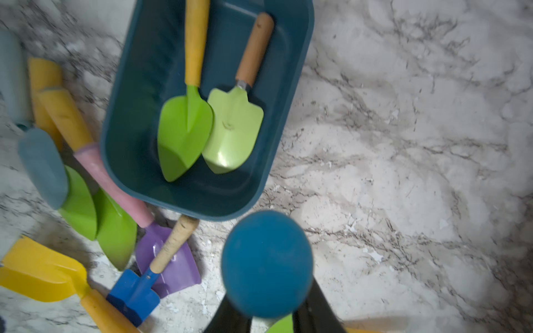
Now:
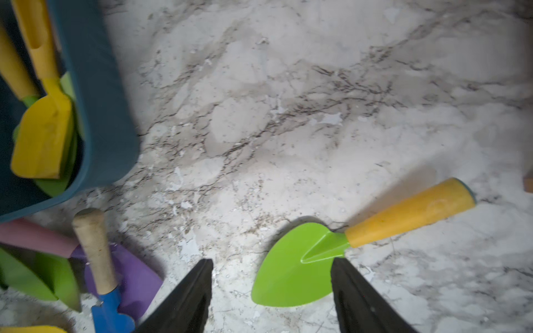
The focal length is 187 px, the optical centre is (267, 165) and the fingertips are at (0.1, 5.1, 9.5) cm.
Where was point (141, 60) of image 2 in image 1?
[287, 124]
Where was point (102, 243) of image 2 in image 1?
[184, 241]
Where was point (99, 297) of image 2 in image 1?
[146, 270]
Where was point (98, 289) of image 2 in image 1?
[151, 265]
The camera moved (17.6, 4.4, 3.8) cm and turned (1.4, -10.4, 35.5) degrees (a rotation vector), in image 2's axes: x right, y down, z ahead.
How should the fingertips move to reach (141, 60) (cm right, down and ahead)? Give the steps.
In image 1: (287, 124)
Lens distortion: small
Corrected for the turn = (287, 124) rotated by (-1.4, 10.4, -35.5) degrees = (293, 113)
Shift in x = 293 - 141 = 152 px
Pixels from centre = 293 - 267 = 26 px
Depth = (focal length * move right - pixels from centre * move ahead) / shift = (187 * 17.6 - 26 * 3.8) / 152 = (3291.2 - 98.8) / 152 = 3192.4 / 152 = 21.0 cm
Right of the camera ≈ -14.3 cm
Down from the camera ≈ -11.0 cm
From the fingertips = (right, down, depth) - fingertips = (-14.3, -11.0, 21.0) - (0.1, 5.1, 9.5) = (-14.4, -16.1, 11.5) cm
If I closed now, would that point be between the fingertips? no
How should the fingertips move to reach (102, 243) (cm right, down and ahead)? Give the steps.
In image 1: (184, 241)
Lens distortion: small
Corrected for the turn = (184, 241) rotated by (-1.4, 10.4, -35.5) degrees = (277, 267)
Shift in x = 277 - 102 = 175 px
Pixels from centre = 277 - 267 = 10 px
Depth = (focal length * move right - pixels from centre * move ahead) / shift = (187 * 17.6 - 10 * 3.8) / 175 = (3291.2 - 38) / 175 = 3253.2 / 175 = 18.6 cm
Right of the camera ≈ -16.6 cm
Down from the camera ≈ 7.3 cm
From the fingertips = (right, down, depth) - fingertips = (-16.6, 7.3, 18.6) - (0.1, 5.1, 9.5) = (-16.7, 2.2, 9.1) cm
If I closed now, would that point be between the fingertips? no
